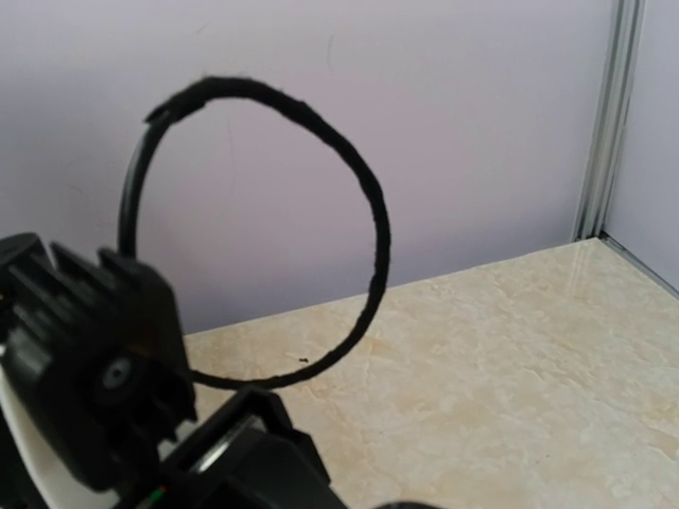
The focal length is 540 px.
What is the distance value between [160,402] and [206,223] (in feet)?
1.71

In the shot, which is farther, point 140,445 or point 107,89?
point 107,89

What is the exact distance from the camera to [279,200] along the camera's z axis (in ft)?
2.07

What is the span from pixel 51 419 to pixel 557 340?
0.59 meters

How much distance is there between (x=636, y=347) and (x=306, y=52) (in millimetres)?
493

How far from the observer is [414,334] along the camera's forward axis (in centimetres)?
60.9

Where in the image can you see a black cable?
(383, 235)

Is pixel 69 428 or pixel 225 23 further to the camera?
pixel 225 23

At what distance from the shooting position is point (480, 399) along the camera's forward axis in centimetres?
52.0

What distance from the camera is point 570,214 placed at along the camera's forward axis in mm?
810

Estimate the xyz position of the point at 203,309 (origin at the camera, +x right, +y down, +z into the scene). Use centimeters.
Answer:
(-16.6, 6.9, 67.3)

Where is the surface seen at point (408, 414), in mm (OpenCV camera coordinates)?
(72, 154, 510)

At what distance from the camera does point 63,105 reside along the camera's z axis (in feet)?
1.63

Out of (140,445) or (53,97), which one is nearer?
(140,445)

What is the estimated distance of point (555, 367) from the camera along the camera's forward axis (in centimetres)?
55.1

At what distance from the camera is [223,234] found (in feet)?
2.07

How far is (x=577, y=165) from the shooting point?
0.76m

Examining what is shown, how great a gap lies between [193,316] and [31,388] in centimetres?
60.6
